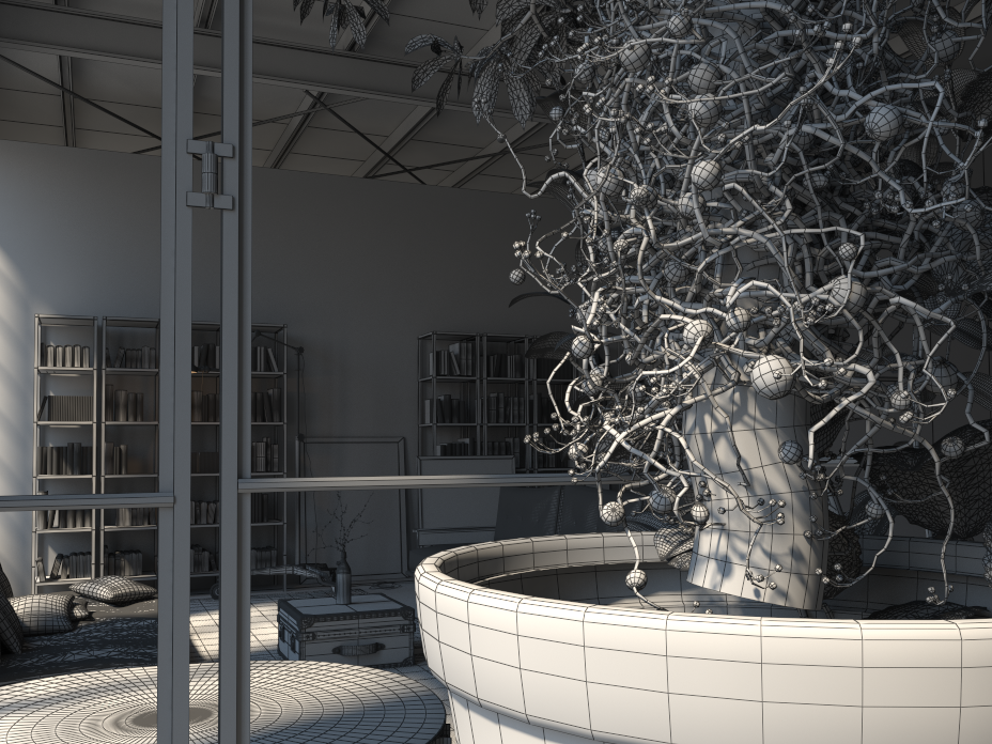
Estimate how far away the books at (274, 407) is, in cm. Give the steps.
Endpoints: (273, 388), (275, 422)
True span ≈ 29.2 cm
Span in the image = sqrt((275 - 273)^2 + (422 - 388)^2) = 34 px
Focal length ≈ 950 px
Distance = focal length * true span / span in the image = 950 * 29.2 / 34 = 815.9 cm
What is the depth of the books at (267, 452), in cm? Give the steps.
Endpoints: (267, 437), (267, 471)
True span ≈ 29.9 cm
Span in the image = 471 - 437 = 34 px
Distance = focal length * true span / span in the image = 950 * 29.9 / 34 = 835.4 cm
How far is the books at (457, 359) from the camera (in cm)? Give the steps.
Endpoints: (458, 342), (459, 375)
True span ≈ 31.5 cm
Span in the image = sqrt((459 - 458)^2 + (375 - 342)^2) = 33 px
Distance = focal length * true span / span in the image = 950 * 31.5 / 33 = 906.8 cm
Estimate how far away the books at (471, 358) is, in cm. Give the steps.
Endpoints: (470, 341), (470, 376)
True span ≈ 32.7 cm
Span in the image = 376 - 341 = 35 px
Distance = focal length * true span / span in the image = 950 * 32.7 / 35 = 887.6 cm
